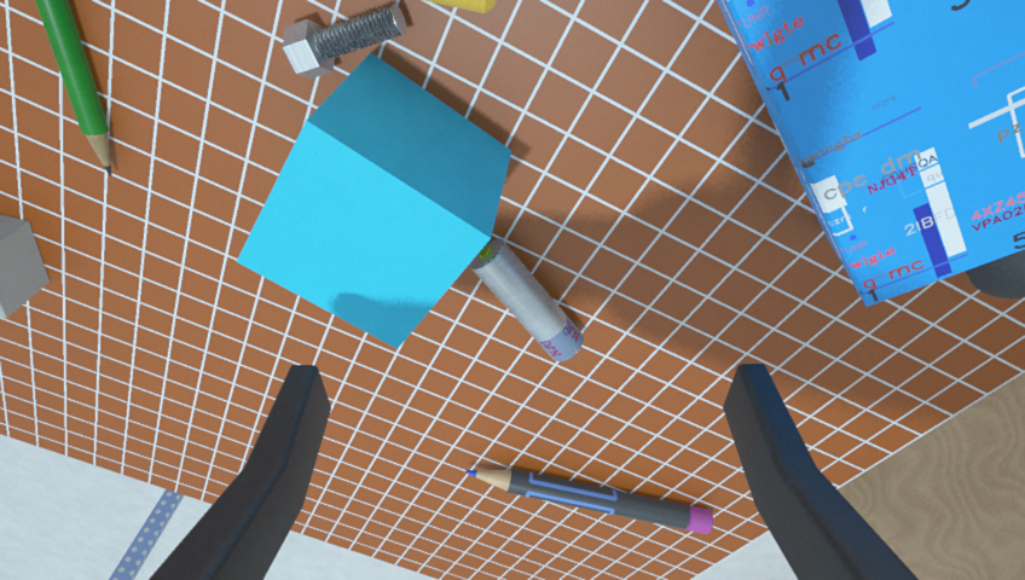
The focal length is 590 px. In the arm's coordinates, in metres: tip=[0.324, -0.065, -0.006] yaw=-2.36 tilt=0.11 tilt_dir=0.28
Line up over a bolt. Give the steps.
Bolt: at (339, 39)
Where the gripper would land: (544, 231)
Error right in the image ≈ -0.056 m
Error up in the image ≈ 0.063 m
Image right, in the arm's axes = (cos(yaw), sin(yaw)) = (cos(-2.36), sin(-2.36)) = (-0.710, -0.704)
Image up, in the arm's axes = (-sin(yaw), cos(yaw)) = (0.704, -0.710)
Move = error right × image right + error up × image up = -0.056 × (-0.710, -0.704) + 0.063 × (0.704, -0.710) = (0.084, -0.005) m
Goal = tip + move = (0.324, -0.065) + (0.084, -0.005) = (0.408, -0.070) m
Length of the move = √(0.084² + (-0.005)²) = 0.084 m
Lined up already (within 0.02 m)? 0.084 ≥ 0.02, so no
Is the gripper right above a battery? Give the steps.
Battery: at (527, 300)
Where the gripper would land: (544, 231)
Error right in the image ≈ -0.005 m
Error up in the image ≈ -0.019 m
Image right, in the arm's axes = (cos(yaw), sin(yaw)) = (cos(-2.36), sin(-2.36)) = (-0.710, -0.704)
Image up, in the arm's axes = (-sin(yaw), cos(yaw)) = (0.704, -0.710)
Move = error right × image right + error up × image up = -0.005 × (-0.710, -0.704) + (-0.019) × (0.704, -0.710) = (-0.010, 0.017) m
Goal = tip + move = (0.324, -0.065) + (-0.010, 0.017) = (0.314, -0.048) m
Length of the move = √((-0.010)² + 0.017²) = 0.01972 m
Lined up (within 0.02 m)? 0.01972 < 0.02, so yes
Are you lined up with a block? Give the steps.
Block: at (378, 203)
Where the gripper would land: (544, 231)
Error right in the image ≈ -0.038 m
Error up in the image ≈ 0.037 m
Image right, in the arm's axes = (cos(yaw), sin(yaw)) = (cos(-2.36), sin(-2.36)) = (-0.710, -0.704)
Image up, in the arm's axes = (-sin(yaw), cos(yaw)) = (0.704, -0.710)
Move = error right × image right + error up × image up = -0.038 × (-0.710, -0.704) + 0.037 × (0.704, -0.710) = (0.053, 0.000) m
Goal = tip + move = (0.324, -0.065) + (0.053, 0.000) = (0.377, -0.065) m
Length of the move = √(0.053² + 0.000²) = 0.053 m
Lined up (within 0.02 m)? 0.053 ≥ 0.02, so no
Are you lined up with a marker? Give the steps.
Marker: at (598, 499)
Where the gripper would land: (544, 231)
Error right in the image ≈ 0.030 m
Error up in the image ≈ -0.141 m
Image right, in the arm's axes = (cos(yaw), sin(yaw)) = (cos(-2.36), sin(-2.36)) = (-0.710, -0.704)
Image up, in the arm's axes = (-sin(yaw), cos(yaw)) = (0.704, -0.710)
Move = error right × image right + error up × image up = 0.030 × (-0.710, -0.704) + (-0.141) × (0.704, -0.710) = (-0.121, 0.079) m
Goal = tip + move = (0.324, -0.065) + (-0.121, 0.079) = (0.203, 0.014) m
Length of the move = √((-0.121)² + 0.079²) = 0.145 m
Lined up (within 0.02 m)? 0.145 ≥ 0.02, so no
